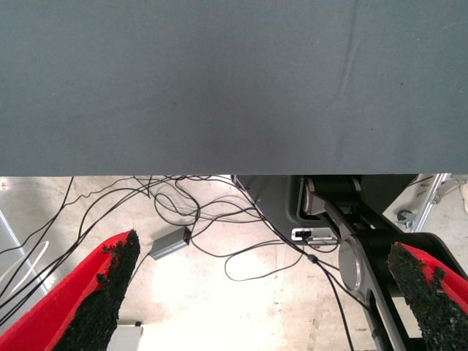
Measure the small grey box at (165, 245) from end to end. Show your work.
True size ≈ 23.9 cm
Endpoints: (150, 253), (191, 233)
Apparent size = √((191 - 150)² + (253 - 233)²) = 46 px
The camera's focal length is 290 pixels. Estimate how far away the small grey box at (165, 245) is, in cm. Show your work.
Distance from the camera = focal length × true size / apparent size = 290 × 23.9 / 46 = 150.7 cm
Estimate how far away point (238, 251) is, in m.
1.577
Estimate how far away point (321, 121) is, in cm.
22.9
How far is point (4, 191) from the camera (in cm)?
136.9
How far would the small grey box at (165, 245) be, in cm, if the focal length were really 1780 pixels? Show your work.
Distance from the camera = focal length × true size / apparent size = 1780 × 23.9 / 46 = 924.8 cm
